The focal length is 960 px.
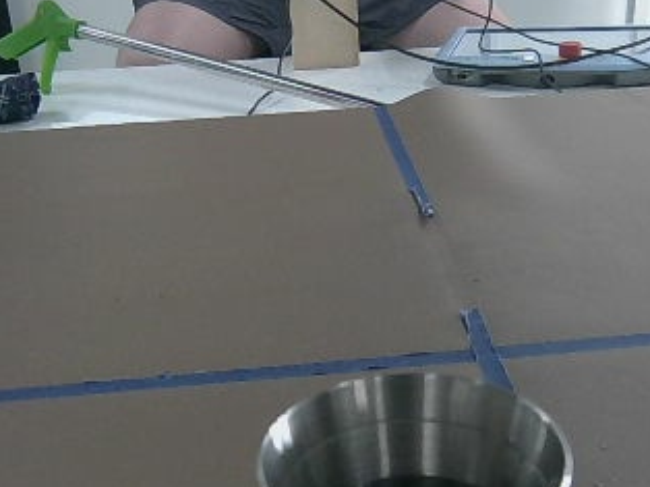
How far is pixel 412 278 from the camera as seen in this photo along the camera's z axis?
18.62 inches

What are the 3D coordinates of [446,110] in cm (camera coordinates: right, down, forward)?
(9.4, -10.2, 74.7)

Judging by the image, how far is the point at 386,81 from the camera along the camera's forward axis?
50.04 inches

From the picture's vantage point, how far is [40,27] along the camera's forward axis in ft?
4.202

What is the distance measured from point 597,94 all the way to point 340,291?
39.4cm

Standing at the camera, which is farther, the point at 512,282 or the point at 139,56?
the point at 139,56

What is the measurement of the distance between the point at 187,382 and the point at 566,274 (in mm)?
193

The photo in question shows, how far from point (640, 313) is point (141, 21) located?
49.41 inches

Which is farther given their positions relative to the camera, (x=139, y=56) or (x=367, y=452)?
(x=139, y=56)

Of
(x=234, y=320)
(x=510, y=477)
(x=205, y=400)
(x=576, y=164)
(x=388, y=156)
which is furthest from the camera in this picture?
(x=388, y=156)

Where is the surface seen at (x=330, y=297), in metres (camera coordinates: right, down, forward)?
(0.003, 0.026, 0.460)

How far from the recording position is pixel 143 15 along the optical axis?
5.078 ft

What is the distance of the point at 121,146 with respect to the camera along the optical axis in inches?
28.00

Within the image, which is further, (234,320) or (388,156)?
(388,156)

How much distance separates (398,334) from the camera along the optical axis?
16.62 inches

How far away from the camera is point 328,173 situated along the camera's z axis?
0.630 metres

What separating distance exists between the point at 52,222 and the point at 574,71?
77.9 cm

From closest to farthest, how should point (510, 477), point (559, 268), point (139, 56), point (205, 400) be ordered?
point (510, 477)
point (205, 400)
point (559, 268)
point (139, 56)

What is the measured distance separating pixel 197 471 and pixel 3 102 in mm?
918

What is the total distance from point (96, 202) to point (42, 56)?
33.45 inches

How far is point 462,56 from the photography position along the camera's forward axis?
123.5 centimetres

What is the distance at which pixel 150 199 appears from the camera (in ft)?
1.969

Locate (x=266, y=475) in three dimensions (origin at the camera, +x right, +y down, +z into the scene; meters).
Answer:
(-0.009, 0.035, 0.143)
